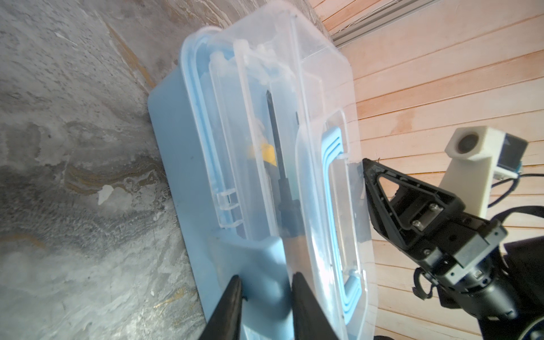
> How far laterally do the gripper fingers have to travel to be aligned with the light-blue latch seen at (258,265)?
My estimate is 0.3 centimeters left.
